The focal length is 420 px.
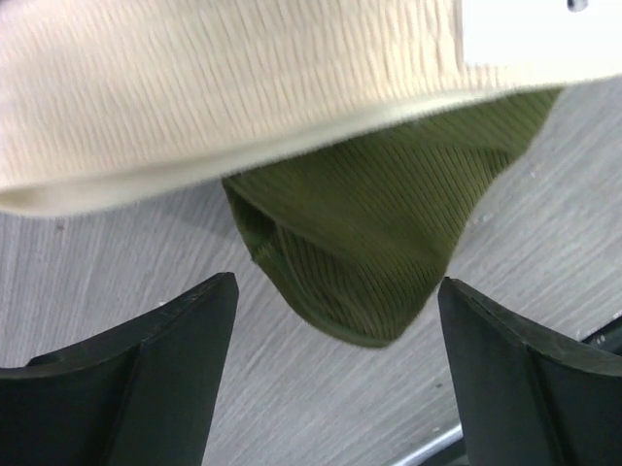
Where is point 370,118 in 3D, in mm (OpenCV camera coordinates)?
(12, -22, 81)

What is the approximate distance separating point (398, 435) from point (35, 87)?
0.806ft

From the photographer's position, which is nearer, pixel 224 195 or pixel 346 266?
pixel 346 266

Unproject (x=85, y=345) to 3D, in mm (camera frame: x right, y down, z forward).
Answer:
(-46, 23, 89)

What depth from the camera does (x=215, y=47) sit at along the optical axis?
2.96 inches

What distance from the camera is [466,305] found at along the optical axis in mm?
115

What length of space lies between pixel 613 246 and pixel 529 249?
0.031 metres

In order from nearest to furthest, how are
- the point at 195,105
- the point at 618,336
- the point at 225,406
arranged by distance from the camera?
the point at 195,105
the point at 618,336
the point at 225,406

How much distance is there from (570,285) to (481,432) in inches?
3.56

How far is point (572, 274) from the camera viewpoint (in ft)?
0.518

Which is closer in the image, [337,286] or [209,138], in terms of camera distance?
[209,138]

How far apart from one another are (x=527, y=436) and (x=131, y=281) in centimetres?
16.1

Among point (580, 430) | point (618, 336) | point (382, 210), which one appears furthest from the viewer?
point (618, 336)

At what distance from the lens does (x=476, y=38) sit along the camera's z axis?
0.067 meters

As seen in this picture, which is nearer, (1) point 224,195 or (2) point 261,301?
(1) point 224,195

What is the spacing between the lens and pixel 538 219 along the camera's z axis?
14.4 centimetres

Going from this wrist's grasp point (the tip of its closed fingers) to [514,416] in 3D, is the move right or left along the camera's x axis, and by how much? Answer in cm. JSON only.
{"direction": "right", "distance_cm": 3.3}

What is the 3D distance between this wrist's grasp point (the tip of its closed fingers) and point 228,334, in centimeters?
4.0

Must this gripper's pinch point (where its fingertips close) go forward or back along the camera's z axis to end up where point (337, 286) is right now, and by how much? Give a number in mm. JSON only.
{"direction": "back", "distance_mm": 37}

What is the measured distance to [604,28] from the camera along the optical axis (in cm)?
6.1

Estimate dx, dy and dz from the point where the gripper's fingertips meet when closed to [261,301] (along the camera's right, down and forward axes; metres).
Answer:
(-0.030, 0.011, 0.036)

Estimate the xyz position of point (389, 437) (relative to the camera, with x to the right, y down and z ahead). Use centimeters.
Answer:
(4.7, 12.4, 25.0)

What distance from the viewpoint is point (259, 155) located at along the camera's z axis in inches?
3.40

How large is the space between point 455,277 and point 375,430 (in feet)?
0.427

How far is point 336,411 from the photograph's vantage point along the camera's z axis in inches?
9.29

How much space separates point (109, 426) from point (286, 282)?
5.2 cm

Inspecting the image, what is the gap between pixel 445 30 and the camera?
0.067m
